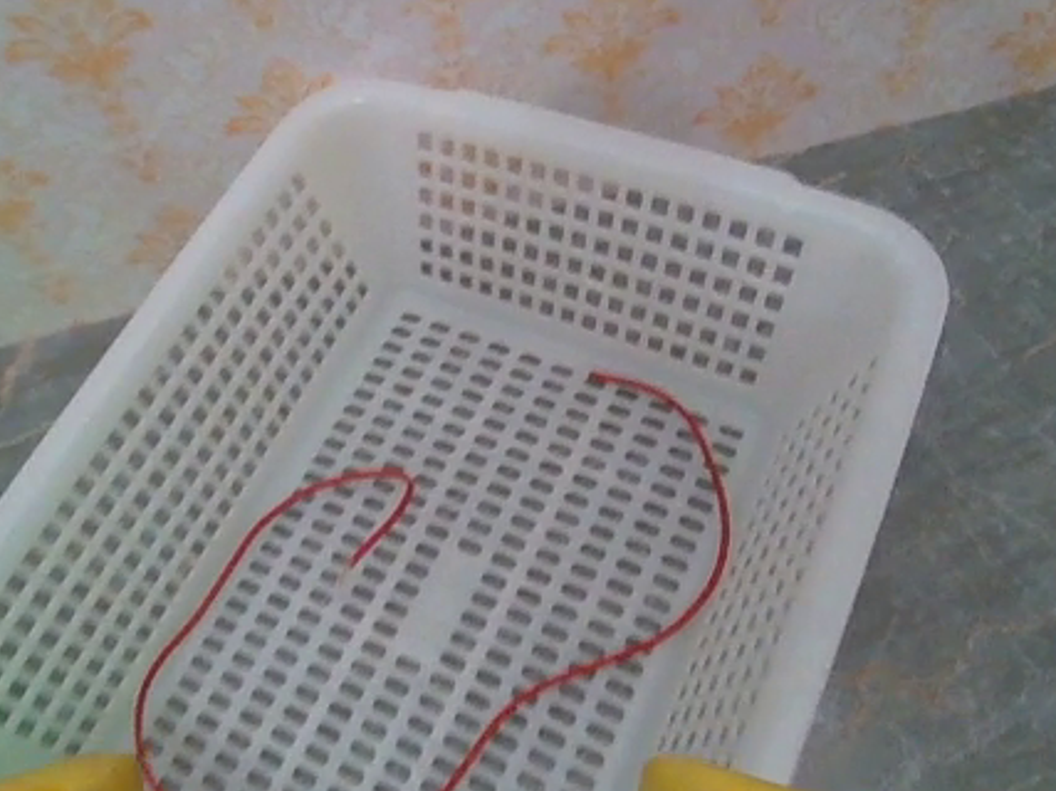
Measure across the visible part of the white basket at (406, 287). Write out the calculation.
Real span ≈ 26.4 cm
Edge pixels: (81, 395), (786, 775)
Apparent span = sqrt((786 - 81)^2 + (775 - 395)^2) = 801 px
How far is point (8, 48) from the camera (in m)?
0.373
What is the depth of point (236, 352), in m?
0.405
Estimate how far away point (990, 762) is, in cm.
34.7
